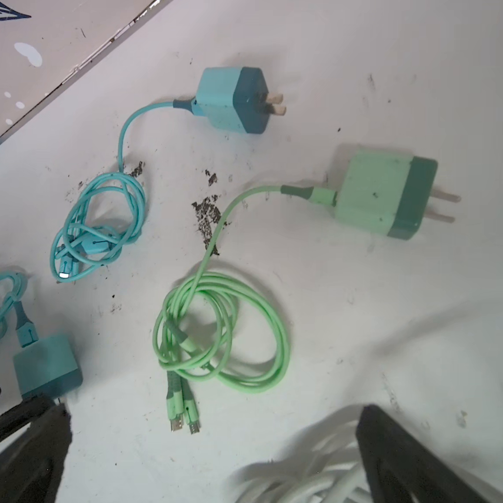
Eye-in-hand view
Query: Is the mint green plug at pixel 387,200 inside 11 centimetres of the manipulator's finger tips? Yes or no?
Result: No
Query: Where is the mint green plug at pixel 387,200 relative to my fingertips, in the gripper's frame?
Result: Right: 9.6 centimetres, up: 3.9 centimetres and forward: 9.9 centimetres
